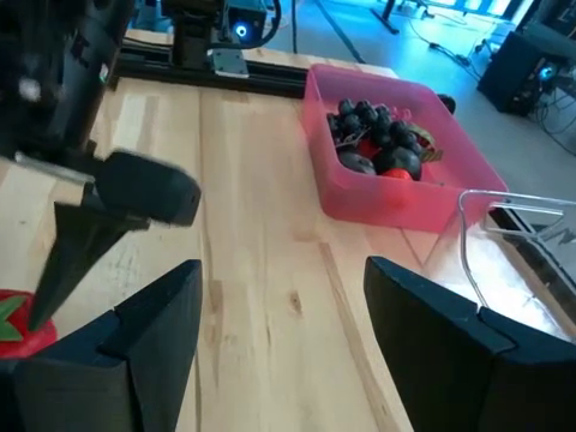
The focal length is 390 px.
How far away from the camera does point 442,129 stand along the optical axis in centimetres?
54.0

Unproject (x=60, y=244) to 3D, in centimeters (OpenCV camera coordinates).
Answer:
(-10.8, 1.3, 17.7)

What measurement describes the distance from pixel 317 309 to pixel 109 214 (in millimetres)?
205

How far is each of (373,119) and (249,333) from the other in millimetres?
280

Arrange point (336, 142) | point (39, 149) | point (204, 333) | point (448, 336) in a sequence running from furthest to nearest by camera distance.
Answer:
point (336, 142)
point (204, 333)
point (39, 149)
point (448, 336)

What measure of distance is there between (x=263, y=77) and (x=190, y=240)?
344mm

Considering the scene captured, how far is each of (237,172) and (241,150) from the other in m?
0.04

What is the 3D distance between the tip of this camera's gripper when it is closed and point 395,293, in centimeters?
3.0

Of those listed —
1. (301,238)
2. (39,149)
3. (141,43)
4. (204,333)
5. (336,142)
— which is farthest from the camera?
(141,43)

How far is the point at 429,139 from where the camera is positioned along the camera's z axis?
1.615 ft

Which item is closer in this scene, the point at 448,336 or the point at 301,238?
the point at 448,336

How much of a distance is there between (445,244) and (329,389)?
0.509ft

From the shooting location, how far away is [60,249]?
17.8cm

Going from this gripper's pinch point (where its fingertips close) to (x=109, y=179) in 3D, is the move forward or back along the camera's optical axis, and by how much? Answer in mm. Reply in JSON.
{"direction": "forward", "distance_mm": 58}

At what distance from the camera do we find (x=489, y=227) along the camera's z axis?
478 millimetres

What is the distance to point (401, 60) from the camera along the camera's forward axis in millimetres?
3621

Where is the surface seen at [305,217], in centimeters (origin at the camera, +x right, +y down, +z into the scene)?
(1.7, 0.2, 41.0)

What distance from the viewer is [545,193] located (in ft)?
7.92

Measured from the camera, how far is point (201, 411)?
0.809ft

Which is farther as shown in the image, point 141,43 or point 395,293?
point 141,43

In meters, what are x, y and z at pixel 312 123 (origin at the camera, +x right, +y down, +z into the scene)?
(0.030, -0.116, 0.492)

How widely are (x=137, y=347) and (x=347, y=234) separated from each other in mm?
356

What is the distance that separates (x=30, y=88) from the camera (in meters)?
0.14

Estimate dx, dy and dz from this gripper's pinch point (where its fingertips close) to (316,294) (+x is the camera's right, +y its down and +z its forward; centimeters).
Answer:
(2.2, 5.0, 23.1)

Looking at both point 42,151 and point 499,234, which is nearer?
point 42,151

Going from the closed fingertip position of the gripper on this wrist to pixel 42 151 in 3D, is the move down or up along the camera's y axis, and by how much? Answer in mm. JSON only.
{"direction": "up", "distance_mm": 49}

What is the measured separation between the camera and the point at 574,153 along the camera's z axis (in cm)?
297.1
